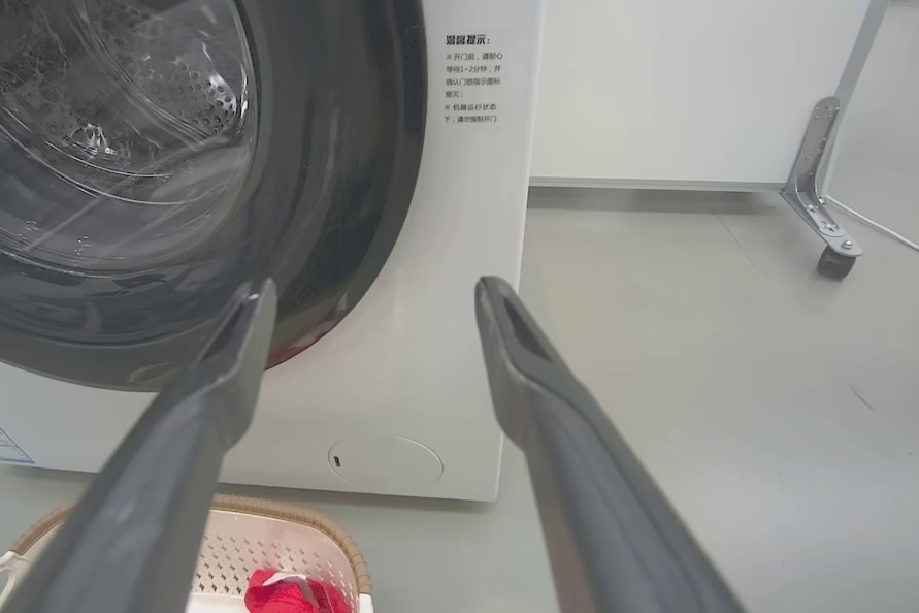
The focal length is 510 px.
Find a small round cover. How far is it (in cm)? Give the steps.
Pixel: (384, 462)
Opposite edges: (328, 460), (443, 467)
Size in pixels = sqrt((443 - 328)^2 + (467 - 460)^2) = 115 px
Actual size ≈ 11.2 cm
Distance = focal length * actual size / size in pixels = 510 * 11.2 / 115 = 49.7 cm
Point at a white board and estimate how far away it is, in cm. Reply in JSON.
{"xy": [694, 25], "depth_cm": 75.4}
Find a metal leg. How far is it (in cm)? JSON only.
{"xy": [813, 169], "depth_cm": 86.0}
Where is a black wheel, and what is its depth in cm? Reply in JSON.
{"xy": [835, 262], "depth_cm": 77.0}
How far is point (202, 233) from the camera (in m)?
0.365
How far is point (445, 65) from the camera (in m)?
0.273
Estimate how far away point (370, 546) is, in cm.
52.0
